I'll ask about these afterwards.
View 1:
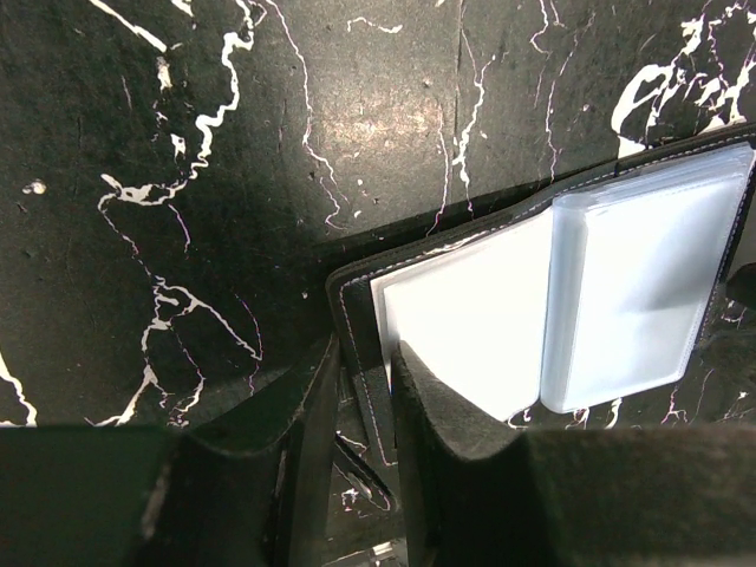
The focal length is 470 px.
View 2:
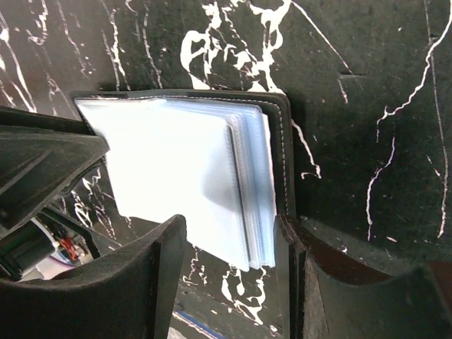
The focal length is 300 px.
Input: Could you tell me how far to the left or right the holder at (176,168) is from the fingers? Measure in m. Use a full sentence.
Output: The left-right offset of the holder at (176,168) with respect to the end effector is 0.030 m left.
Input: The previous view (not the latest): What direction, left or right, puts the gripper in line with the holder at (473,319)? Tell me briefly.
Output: The holder at (473,319) lies to the gripper's right.
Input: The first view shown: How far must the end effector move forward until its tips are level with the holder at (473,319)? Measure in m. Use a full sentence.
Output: For the fingertips to be even with the holder at (473,319), the arm must advance 0.009 m.
